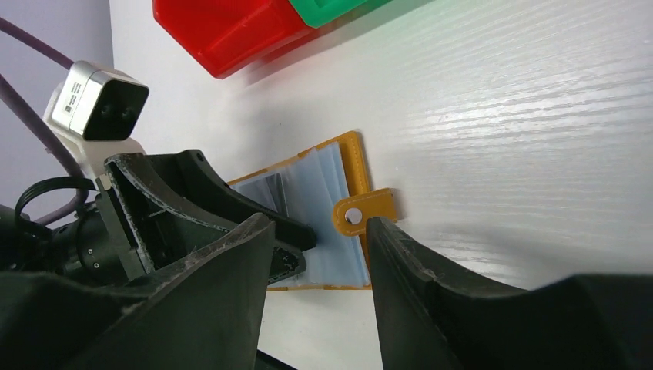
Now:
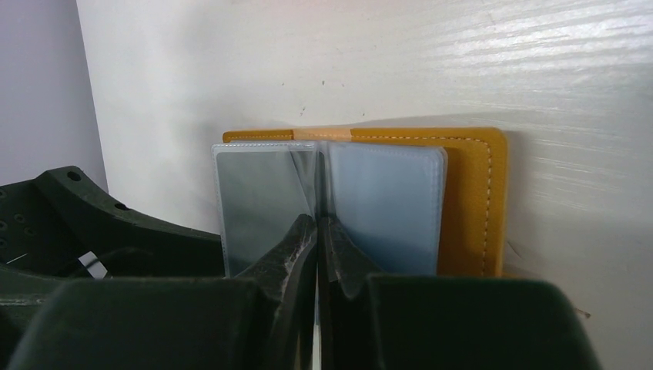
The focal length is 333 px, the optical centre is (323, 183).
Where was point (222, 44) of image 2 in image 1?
[225, 115]
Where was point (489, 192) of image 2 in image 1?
[348, 151]
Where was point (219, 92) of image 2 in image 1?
[223, 144]
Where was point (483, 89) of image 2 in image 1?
[342, 111]
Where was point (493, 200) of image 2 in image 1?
[350, 154]
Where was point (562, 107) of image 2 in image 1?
[367, 111]
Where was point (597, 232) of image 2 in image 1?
[387, 157]
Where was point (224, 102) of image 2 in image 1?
[227, 149]
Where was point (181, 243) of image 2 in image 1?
moved
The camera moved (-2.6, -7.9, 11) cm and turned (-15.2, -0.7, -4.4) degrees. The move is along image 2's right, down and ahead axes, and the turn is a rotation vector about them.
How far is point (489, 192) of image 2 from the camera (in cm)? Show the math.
Same point in image 1: (348, 151)
Lens distortion: small
With the camera's turn undone = (348, 151) rotated by (15.2, 0.7, 4.4) degrees = (360, 60)
Shift in y = 60 − 192 = -132 px
Pixels from centre = 60 − 183 = -123 px
Depth = (focal length × move down − pixels from centre × move ahead) / shift = (333 × (-7.9) − (-123) × 11) / (-132) = (-2630.7 − (-1353)) / (-132) = -1277.7 / (-132) = 9.7 cm
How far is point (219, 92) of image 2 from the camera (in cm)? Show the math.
Same point in image 1: (223, 144)
Lens distortion: small
With the camera's turn undone = (223, 144) rotated by (15.2, 0.7, 4.4) degrees = (227, 41)
Shift in y = 41 − 92 = -51 px
Pixels from centre = 41 − 183 = -142 px
Depth = (focal length × move down − pixels from centre × move ahead) / shift = (333 × (-7.9) − (-142) × 11) / (-51) = (-2630.7 − (-1562)) / (-51) = -1068.7 / (-51) = 21.0 cm
